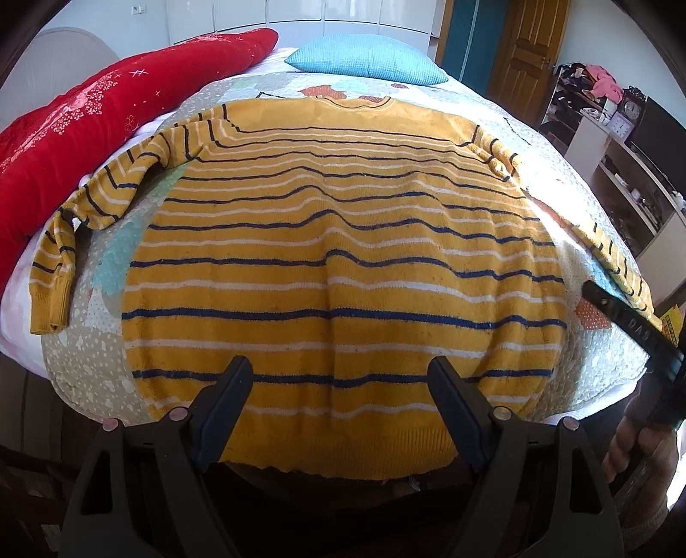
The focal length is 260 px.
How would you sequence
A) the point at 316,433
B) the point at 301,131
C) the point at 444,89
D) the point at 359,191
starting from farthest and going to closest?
the point at 444,89 → the point at 301,131 → the point at 359,191 → the point at 316,433

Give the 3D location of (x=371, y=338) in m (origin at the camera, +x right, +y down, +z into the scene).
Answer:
(0.018, 0.030, 0.149)

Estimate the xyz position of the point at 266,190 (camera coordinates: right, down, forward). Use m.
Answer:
(-0.069, -0.090, 0.228)

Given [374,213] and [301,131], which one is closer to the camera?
[374,213]

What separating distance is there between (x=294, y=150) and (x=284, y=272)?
17.7cm

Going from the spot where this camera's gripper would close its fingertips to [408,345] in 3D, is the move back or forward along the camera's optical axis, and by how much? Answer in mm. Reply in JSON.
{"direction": "forward", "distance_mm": 22}

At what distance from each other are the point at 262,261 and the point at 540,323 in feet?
0.726

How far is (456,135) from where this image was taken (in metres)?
0.335

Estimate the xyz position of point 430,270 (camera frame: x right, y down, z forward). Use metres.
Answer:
(0.060, -0.011, 0.167)

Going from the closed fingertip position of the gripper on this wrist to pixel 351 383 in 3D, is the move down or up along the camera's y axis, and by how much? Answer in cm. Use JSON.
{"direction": "down", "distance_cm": 2.1}

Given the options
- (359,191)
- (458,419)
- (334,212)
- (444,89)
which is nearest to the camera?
(458,419)

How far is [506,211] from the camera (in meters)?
0.231

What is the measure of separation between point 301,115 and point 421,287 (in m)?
0.340

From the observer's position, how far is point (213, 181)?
0.237 metres

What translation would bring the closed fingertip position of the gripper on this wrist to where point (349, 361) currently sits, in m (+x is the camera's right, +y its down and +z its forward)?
(0.006, 0.008, 0.014)

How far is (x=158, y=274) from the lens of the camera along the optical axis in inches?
6.34

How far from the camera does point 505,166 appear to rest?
0.284 metres

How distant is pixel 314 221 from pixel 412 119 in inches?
12.54

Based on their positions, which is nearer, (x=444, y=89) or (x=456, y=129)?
(x=456, y=129)

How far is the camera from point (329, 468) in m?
0.137

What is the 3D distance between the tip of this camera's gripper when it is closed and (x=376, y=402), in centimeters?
4.1

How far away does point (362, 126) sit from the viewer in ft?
1.071

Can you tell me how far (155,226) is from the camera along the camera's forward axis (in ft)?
0.618

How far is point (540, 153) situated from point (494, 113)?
0.169 metres

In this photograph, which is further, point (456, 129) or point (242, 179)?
point (456, 129)

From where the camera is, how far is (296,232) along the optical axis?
0.193 meters

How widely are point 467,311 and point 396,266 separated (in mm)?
59
